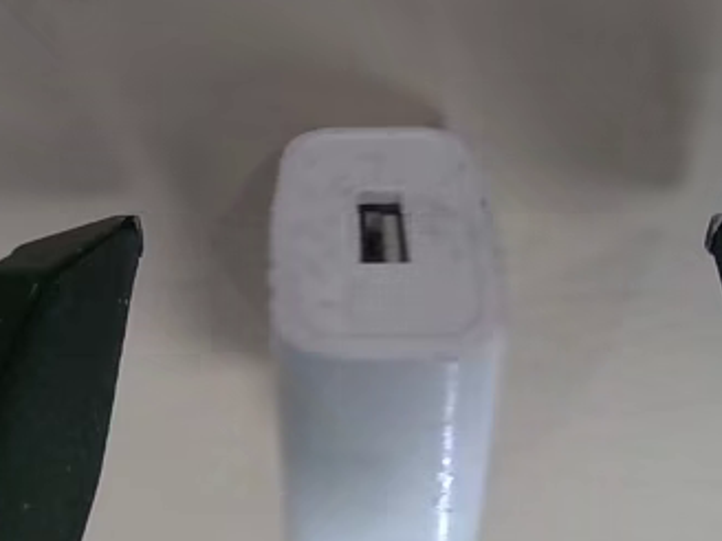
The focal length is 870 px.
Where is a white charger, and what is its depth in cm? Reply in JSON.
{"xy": [381, 366], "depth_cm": 8.2}
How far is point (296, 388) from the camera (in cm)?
8.7
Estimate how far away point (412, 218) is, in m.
0.091
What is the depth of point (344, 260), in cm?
8.7
